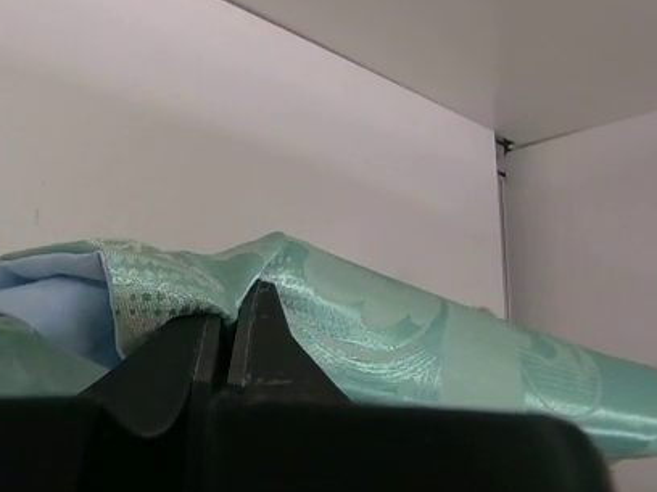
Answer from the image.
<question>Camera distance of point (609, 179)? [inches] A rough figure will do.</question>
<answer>40 inches</answer>
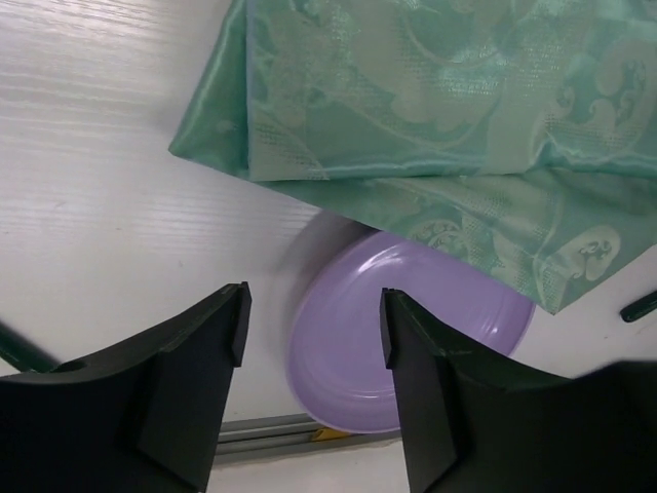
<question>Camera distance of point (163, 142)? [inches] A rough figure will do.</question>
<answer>8 inches</answer>
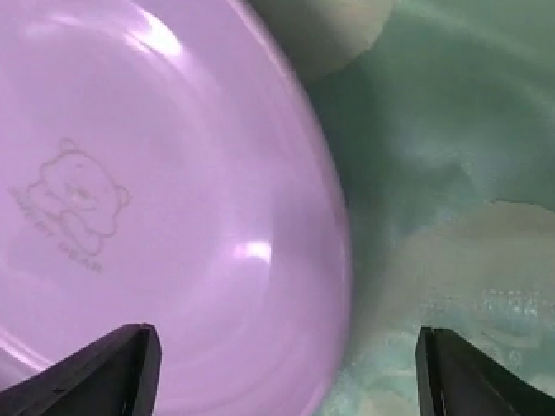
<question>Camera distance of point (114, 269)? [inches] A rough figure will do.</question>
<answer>8 inches</answer>
